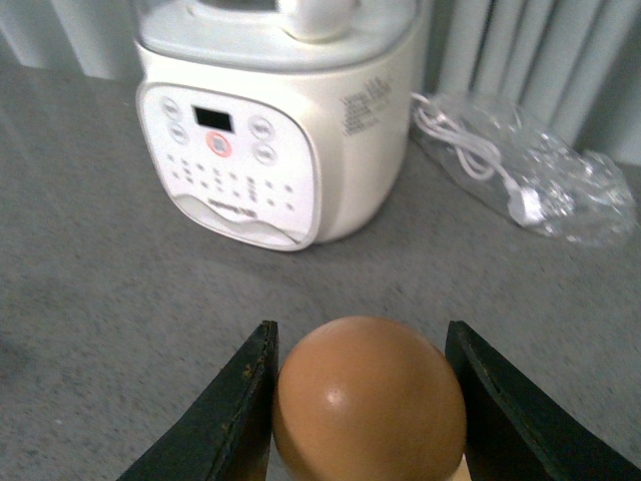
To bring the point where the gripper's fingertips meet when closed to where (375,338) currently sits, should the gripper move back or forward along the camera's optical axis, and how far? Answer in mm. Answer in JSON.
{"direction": "back", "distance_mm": 18}

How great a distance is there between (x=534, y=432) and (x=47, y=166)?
0.56m

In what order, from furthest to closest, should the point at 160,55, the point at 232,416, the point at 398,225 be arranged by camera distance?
the point at 398,225
the point at 160,55
the point at 232,416

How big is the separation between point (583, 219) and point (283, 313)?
0.28 m

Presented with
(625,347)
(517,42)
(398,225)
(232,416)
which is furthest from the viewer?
(517,42)

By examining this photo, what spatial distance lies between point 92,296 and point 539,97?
1.618 ft

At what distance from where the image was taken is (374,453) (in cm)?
7.0

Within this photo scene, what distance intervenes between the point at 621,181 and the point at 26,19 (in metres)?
0.84

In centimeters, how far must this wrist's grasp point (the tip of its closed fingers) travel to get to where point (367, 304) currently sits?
22.2

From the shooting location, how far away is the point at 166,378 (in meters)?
0.28

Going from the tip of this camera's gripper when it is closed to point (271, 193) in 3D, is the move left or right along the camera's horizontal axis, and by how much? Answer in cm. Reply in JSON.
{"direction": "left", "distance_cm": 4.4}

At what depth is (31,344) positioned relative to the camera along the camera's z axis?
0.982 feet

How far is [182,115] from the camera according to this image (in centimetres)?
27.5

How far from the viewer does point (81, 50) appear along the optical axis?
0.62 metres

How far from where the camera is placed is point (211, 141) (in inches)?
10.97

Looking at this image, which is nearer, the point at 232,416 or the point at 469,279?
the point at 232,416

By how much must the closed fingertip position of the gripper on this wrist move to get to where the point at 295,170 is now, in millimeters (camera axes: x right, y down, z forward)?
(-25, -72, 167)

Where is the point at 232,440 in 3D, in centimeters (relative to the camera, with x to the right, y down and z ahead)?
(-1.4, 3.2, 6.5)

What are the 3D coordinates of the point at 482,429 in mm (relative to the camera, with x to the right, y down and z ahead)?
(30, 35, 74)

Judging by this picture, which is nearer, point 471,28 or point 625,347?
point 625,347

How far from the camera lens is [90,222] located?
39.6 cm

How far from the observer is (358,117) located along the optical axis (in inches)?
10.33

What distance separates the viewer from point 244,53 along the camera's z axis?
0.24 m

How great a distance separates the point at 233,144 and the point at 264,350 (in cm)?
21.3

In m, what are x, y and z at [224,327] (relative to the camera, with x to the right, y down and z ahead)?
(-0.074, 0.063, 0.306)

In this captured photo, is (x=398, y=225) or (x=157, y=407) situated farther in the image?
(x=398, y=225)

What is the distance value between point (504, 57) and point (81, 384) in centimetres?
49.3
